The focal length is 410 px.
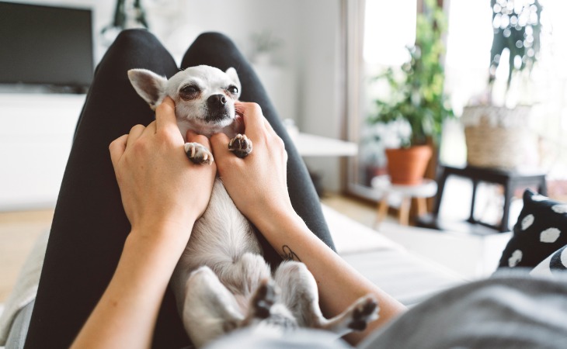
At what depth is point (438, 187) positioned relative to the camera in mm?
2613

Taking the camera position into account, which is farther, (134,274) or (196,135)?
(196,135)

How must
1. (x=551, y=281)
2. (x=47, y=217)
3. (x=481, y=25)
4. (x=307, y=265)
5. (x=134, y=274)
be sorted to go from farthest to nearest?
(x=47, y=217) → (x=481, y=25) → (x=307, y=265) → (x=134, y=274) → (x=551, y=281)

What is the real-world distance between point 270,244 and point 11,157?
135 inches

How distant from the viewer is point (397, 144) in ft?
11.9

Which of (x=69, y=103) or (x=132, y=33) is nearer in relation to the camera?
(x=132, y=33)

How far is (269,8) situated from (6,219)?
11.4ft

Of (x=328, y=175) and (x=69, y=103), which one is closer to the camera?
(x=69, y=103)

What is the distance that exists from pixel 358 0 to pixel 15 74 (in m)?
3.25

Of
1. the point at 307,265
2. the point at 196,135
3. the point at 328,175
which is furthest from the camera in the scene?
the point at 328,175

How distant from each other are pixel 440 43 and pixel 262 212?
8.71 ft

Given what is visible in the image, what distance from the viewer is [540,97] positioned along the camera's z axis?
8.32 feet

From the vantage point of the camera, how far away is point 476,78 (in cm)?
294

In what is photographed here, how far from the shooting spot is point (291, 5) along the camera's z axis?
4.91m

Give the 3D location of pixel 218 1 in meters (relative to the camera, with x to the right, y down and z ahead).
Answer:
(-0.73, -1.96, 4.59)

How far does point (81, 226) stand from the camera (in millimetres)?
754

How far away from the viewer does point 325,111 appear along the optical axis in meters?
4.50

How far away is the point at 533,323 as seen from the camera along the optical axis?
32cm

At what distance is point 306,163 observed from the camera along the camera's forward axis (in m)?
4.84

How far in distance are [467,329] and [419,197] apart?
2.98m

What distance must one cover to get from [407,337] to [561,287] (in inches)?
5.6

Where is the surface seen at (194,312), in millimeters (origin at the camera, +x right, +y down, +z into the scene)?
(-139, 215, 633)

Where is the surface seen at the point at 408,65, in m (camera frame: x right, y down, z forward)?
(0.91, -0.79, 2.94)
